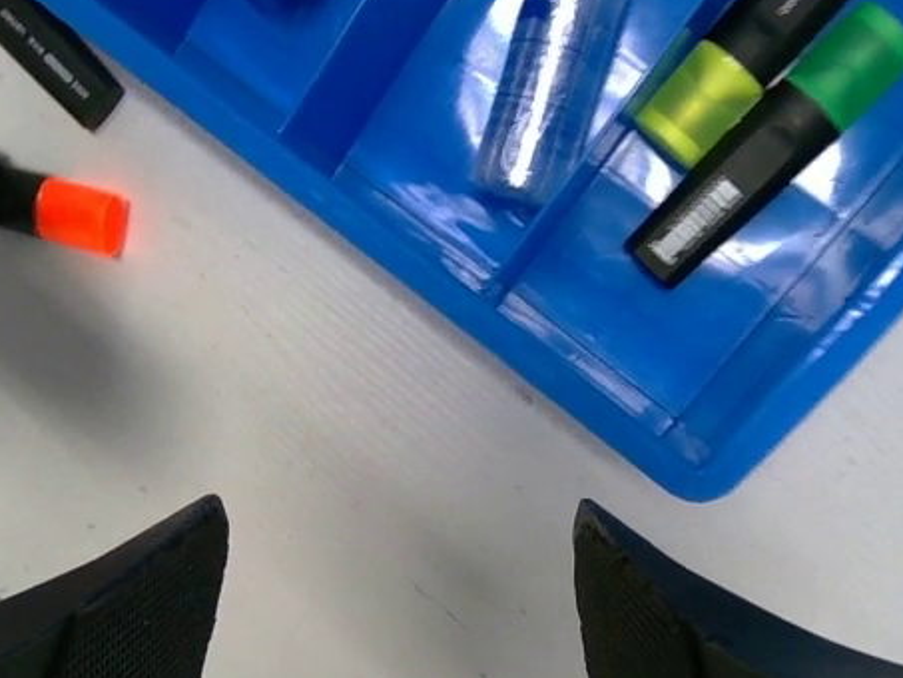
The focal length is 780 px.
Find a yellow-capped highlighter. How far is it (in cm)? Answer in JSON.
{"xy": [730, 68], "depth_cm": 25.1}
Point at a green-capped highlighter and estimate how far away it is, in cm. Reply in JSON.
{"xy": [780, 128], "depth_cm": 25.2}
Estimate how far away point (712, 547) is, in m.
0.301
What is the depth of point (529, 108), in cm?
25.6
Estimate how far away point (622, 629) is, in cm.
10.7
